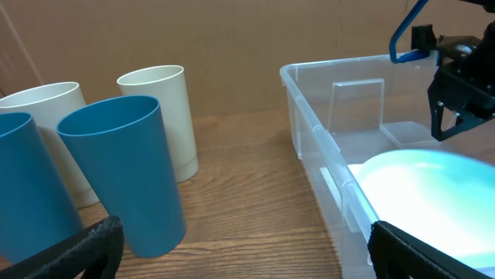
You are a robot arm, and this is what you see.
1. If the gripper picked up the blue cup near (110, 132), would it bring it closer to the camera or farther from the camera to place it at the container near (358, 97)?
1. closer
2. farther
2
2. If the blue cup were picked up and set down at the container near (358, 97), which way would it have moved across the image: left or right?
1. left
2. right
2
